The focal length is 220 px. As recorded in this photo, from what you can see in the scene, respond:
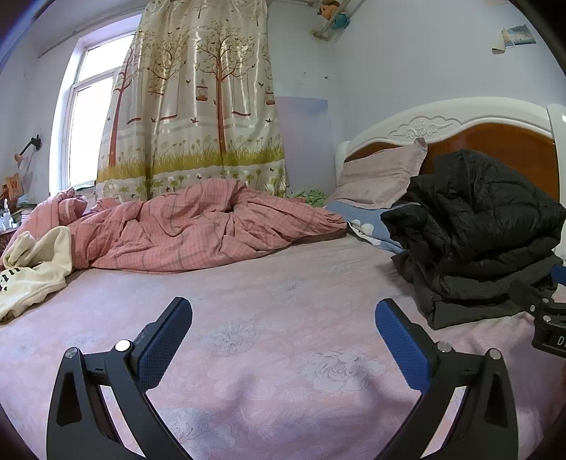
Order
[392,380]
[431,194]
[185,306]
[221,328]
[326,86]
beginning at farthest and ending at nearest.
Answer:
1. [326,86]
2. [221,328]
3. [431,194]
4. [392,380]
5. [185,306]

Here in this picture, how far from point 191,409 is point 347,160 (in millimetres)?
1473

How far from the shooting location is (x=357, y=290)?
354mm

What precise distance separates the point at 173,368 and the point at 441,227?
14.21 inches

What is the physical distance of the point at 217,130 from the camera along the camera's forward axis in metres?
1.150

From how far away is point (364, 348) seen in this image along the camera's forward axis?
0.687 feet

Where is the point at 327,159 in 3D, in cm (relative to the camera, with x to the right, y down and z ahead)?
(32.0, -54.5, 145.9)

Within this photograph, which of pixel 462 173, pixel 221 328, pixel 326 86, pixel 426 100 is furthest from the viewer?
pixel 326 86

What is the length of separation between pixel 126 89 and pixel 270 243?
134.1 cm

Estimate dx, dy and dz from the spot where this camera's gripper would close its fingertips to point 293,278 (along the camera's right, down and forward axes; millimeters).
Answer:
(24, 50, 302)

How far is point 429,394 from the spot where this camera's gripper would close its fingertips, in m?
0.101

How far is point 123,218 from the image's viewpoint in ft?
1.975

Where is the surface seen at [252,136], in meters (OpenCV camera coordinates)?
(-0.175, -0.595, 1.201)

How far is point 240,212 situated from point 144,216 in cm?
36.3

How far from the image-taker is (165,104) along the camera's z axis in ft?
3.323

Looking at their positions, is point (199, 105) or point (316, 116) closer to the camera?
point (199, 105)

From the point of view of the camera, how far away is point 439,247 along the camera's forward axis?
213mm

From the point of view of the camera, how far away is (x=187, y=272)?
493mm

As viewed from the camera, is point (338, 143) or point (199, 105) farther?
point (338, 143)

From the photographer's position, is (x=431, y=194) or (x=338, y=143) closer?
(x=431, y=194)

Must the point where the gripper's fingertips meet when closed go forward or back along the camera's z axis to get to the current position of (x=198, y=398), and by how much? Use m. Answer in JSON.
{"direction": "forward", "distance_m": 0.024}

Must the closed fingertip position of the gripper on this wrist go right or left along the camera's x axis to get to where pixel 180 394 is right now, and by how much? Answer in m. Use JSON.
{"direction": "left", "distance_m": 0.100}

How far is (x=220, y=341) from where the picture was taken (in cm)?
24.8

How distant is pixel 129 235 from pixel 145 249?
4.26 inches

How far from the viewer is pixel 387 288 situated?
342 mm

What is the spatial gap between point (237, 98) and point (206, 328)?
1.325 metres

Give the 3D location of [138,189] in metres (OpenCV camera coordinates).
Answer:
(-0.811, -0.262, 1.021)
